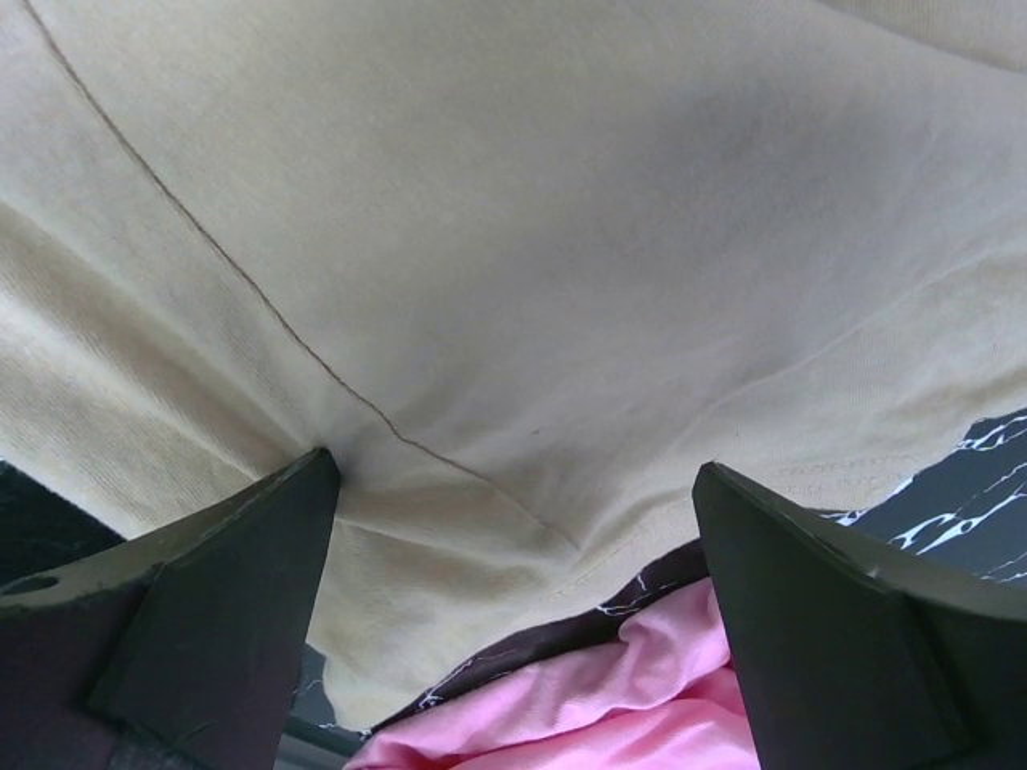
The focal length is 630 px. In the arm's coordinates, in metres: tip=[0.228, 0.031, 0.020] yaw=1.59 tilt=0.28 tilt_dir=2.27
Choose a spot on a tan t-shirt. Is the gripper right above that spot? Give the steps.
Tan t-shirt: pixel (536, 257)
Spot straight below the gripper: (504, 448)
Offset right in the picture: about 0.009 m
Offset up in the picture: about 0.049 m
Picture right, in the arm's axes = (cos(yaw), sin(yaw)) = (cos(1.59), sin(1.59)) = (-0.019, 1.000)
Picture up, in the arm's axes = (-sin(yaw), cos(yaw)) = (-1.000, -0.019)
Move = offset right * picture right + offset up * picture up = 0.009 * (-0.019, 1.000) + 0.049 * (-1.000, -0.019) = (-0.049, 0.008) m
Target = tip + move = (0.228, 0.031) + (-0.049, 0.008) = (0.179, 0.039) m
Length of the move = sqrt((-0.049)^2 + 0.008^2) = 0.050 m
Lined up (within 0.02 m)? 0.050 >= 0.02, so no
